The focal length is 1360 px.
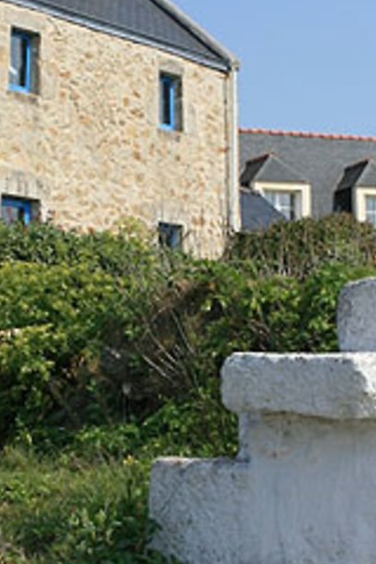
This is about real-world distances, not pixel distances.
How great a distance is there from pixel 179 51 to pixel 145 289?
50.1 feet

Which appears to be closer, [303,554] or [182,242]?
[303,554]

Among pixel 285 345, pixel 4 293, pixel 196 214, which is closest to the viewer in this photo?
pixel 285 345

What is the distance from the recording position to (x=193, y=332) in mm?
7608

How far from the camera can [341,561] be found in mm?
4504

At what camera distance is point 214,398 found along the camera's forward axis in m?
7.01

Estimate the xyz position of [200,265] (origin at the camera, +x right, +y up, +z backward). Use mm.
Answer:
(72, 94, -7972)

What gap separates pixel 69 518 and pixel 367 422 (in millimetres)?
1519

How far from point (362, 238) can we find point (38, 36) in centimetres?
852

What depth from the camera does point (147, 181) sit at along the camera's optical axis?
72.4 feet

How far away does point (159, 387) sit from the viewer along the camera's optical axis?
24.9ft

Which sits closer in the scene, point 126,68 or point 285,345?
point 285,345

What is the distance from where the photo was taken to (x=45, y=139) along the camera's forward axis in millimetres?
20340

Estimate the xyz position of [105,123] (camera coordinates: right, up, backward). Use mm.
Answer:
(-1311, 2499, -21447)

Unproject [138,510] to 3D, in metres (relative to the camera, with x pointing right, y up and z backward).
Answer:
(-0.19, -0.88, -5.26)

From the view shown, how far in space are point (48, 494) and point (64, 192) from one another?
14840 mm

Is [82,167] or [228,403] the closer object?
[228,403]

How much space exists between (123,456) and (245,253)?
3.61 metres

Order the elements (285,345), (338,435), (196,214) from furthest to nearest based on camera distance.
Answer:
(196,214) → (285,345) → (338,435)

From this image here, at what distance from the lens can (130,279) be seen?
834 centimetres

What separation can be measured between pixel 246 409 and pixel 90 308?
363 cm

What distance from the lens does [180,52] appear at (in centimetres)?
2286

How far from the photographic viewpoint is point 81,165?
21042 millimetres
